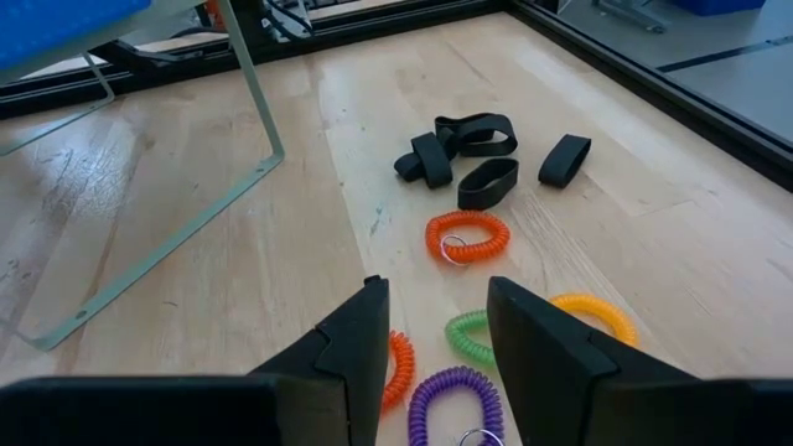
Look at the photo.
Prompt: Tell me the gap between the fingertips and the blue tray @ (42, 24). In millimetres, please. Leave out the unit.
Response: 224

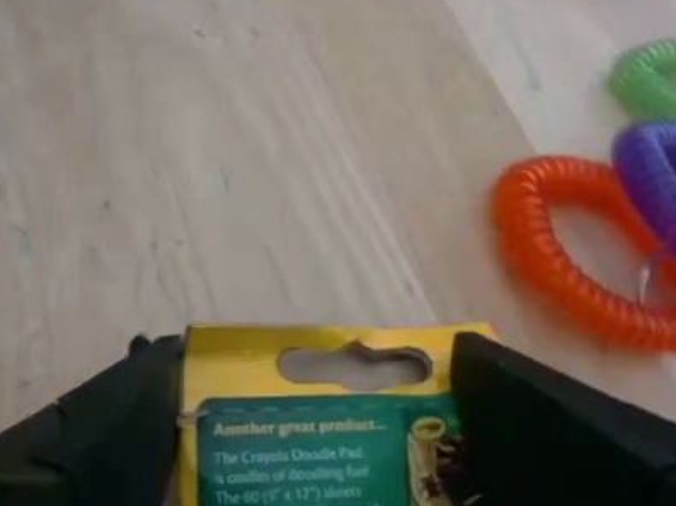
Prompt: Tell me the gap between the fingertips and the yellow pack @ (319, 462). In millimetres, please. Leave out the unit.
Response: 25

